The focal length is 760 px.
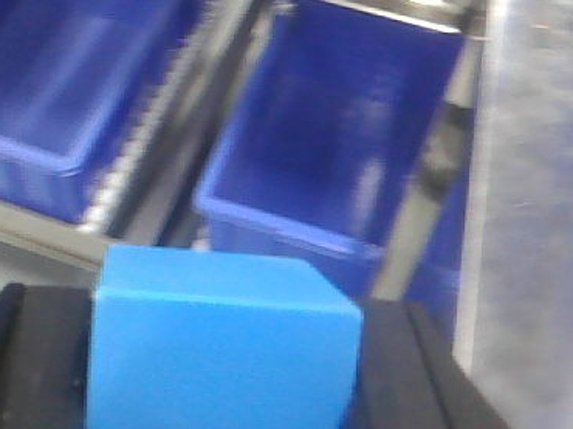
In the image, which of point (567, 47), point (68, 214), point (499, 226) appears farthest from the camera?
point (68, 214)

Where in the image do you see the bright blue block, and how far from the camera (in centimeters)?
[217, 423], 10.0 centimeters

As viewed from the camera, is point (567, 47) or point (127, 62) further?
point (127, 62)

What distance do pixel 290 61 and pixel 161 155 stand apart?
26.8 centimetres

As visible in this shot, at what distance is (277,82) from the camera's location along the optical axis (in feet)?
4.03

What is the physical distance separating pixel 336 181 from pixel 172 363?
1061 mm

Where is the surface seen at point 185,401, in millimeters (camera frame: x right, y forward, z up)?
(-13, 98, -24)

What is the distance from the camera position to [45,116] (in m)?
1.15

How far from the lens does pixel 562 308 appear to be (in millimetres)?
396

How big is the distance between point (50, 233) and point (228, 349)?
3.324 feet

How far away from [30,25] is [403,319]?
1.29 metres

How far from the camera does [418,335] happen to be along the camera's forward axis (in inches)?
4.40

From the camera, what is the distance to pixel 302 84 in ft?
4.21

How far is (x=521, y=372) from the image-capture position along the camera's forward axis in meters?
0.37

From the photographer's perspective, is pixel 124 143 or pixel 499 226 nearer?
pixel 499 226

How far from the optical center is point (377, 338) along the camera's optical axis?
10.8 centimetres

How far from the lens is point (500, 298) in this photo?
0.40 meters

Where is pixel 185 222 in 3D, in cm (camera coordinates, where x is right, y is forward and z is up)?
(-14.7, 111.4, -1.2)
